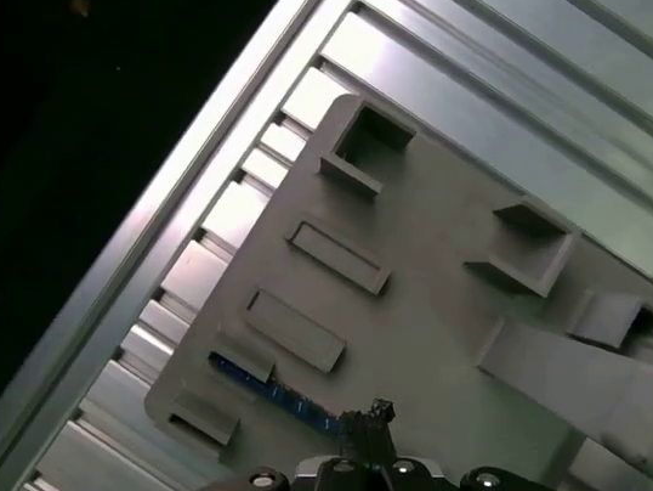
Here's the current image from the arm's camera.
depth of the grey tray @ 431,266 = 0.263 meters
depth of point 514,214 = 0.249 meters
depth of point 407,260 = 0.263 meters
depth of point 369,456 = 0.133 meters
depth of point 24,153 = 1.051 meters
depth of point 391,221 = 0.264 meters
